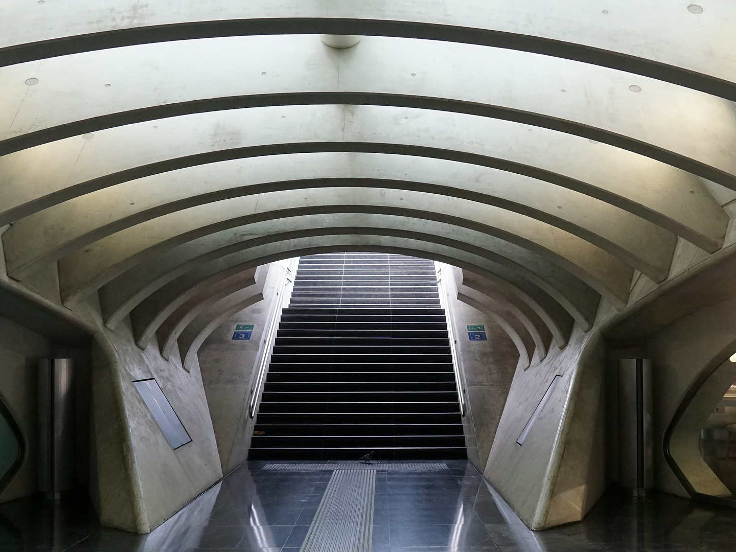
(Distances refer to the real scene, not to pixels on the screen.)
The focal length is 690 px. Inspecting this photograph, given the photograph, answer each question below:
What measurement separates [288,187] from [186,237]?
6.68 ft

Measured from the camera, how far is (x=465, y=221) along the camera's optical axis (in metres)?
9.73

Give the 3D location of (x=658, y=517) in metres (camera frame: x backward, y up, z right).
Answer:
(-9.12, -3.18, 3.82)

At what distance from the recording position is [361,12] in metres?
4.57

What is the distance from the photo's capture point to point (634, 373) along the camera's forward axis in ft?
36.1

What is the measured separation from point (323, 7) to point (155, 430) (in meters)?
8.23

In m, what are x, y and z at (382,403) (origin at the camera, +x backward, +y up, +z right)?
(-15.93, -2.95, 0.32)

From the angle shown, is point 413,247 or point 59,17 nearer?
point 59,17

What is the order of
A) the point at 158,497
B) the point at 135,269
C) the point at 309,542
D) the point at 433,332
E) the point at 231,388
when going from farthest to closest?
the point at 433,332
the point at 231,388
the point at 135,269
the point at 158,497
the point at 309,542

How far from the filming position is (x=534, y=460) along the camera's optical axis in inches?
412

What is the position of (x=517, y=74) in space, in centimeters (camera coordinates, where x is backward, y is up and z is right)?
(-608, 177, 131)

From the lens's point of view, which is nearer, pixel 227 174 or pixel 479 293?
pixel 227 174

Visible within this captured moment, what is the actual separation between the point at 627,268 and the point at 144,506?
7476mm

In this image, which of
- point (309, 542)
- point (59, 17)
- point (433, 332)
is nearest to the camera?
point (59, 17)

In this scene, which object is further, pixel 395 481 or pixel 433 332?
pixel 433 332

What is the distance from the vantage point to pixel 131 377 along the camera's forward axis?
1132cm

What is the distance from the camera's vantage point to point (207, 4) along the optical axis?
457cm

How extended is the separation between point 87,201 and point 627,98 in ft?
20.9

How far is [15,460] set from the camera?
421 inches

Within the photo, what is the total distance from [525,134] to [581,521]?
5.10 meters

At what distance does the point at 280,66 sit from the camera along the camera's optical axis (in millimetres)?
5942

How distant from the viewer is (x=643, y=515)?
9.28m

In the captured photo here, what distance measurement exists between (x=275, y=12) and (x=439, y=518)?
702cm
